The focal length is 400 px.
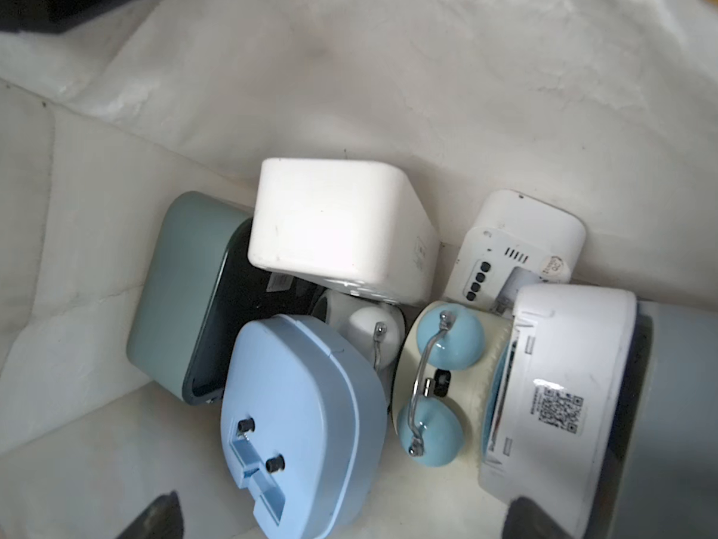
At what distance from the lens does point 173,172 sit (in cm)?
18.4

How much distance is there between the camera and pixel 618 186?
15.6 centimetres

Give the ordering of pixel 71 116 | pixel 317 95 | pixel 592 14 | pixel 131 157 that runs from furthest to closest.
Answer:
pixel 317 95, pixel 131 157, pixel 71 116, pixel 592 14

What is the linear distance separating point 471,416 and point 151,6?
189 millimetres

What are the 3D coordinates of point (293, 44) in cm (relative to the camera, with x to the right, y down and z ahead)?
(-2.5, -7.7, 15.1)

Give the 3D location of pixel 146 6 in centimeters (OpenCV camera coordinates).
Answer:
(-5.9, -6.7, 10.9)

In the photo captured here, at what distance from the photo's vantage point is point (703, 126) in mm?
107

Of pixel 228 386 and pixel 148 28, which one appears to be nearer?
pixel 148 28

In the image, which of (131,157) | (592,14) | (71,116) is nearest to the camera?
(592,14)

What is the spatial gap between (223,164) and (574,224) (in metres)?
0.170

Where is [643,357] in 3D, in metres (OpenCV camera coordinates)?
(0.099, 0.029, 0.145)

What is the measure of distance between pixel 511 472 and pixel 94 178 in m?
0.193

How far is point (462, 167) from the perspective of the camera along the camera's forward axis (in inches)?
7.58

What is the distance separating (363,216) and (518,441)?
0.102m

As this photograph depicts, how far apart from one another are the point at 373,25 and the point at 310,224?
7.0cm

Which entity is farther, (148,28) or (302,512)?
(302,512)

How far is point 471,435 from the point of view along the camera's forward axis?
19.0cm

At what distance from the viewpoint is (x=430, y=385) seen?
19.4 centimetres

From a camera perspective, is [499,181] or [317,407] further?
[499,181]

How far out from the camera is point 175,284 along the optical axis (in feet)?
0.620

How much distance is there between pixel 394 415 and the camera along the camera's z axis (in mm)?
211

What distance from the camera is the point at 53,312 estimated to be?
163 millimetres

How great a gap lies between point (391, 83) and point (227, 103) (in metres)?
0.068
